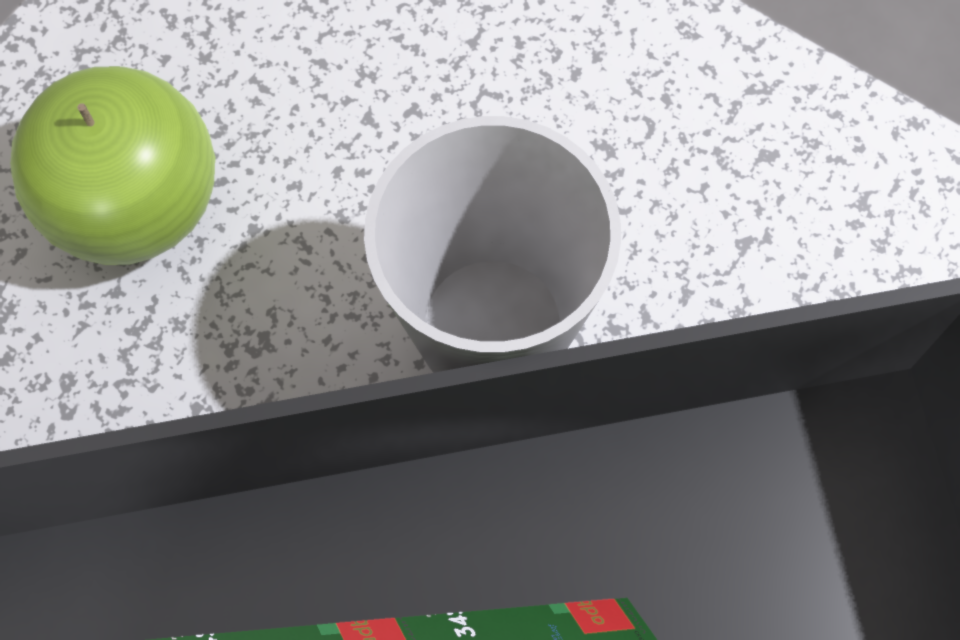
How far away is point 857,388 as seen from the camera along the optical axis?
0.463 metres

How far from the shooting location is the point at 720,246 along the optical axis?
1.588ft

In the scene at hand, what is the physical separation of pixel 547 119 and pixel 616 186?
0.035 m

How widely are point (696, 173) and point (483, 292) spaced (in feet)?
0.285

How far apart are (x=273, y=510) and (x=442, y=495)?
0.054 metres

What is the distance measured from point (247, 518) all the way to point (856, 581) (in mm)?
192

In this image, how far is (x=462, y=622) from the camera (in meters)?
0.373

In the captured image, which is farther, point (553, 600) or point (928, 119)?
point (928, 119)

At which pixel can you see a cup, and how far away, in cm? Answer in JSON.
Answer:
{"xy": [491, 240], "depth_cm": 46.7}

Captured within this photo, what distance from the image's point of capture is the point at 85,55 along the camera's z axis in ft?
1.677

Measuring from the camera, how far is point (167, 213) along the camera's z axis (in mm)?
446

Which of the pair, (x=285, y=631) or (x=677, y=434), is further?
(x=677, y=434)

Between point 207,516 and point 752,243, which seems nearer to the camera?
point 207,516

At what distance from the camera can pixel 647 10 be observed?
516 mm

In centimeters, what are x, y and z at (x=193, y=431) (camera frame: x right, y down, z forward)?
(-7.8, 3.0, 38.6)

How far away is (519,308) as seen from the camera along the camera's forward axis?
1.550 feet

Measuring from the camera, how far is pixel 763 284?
479 mm

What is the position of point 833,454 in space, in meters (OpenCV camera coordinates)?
(0.113, 0.043, 0.456)
